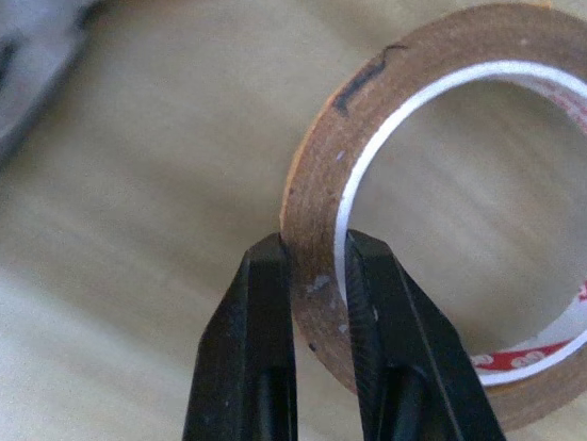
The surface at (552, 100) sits 11.4 cm from the camera.
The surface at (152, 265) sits 10.8 cm from the camera.
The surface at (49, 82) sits 8.6 cm from the camera.
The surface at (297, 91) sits 10.9 cm from the camera.
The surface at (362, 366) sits 7.8 cm from the camera.
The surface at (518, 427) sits 11.1 cm from the camera.
